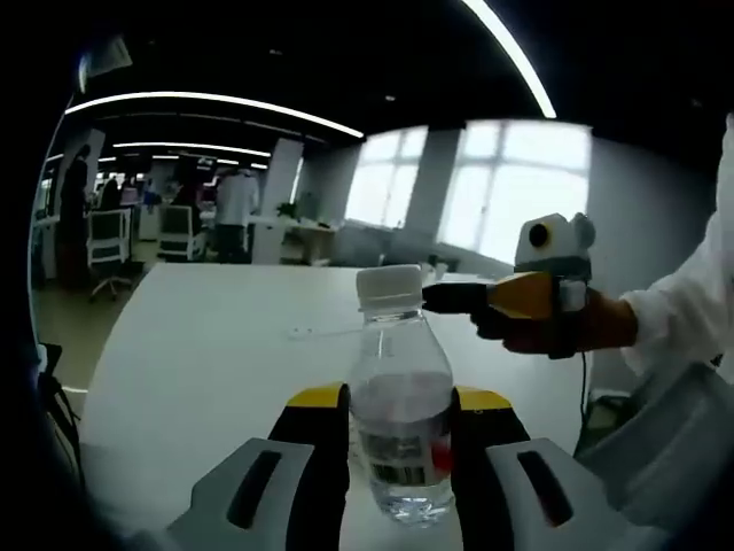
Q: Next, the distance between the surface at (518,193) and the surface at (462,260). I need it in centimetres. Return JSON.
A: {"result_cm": 108}
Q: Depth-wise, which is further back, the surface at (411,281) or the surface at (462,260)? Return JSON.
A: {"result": "surface at (462,260)"}
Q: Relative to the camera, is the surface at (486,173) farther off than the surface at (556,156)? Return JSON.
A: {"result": true}
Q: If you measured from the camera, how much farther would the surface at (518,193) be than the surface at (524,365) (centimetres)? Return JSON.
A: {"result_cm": 180}
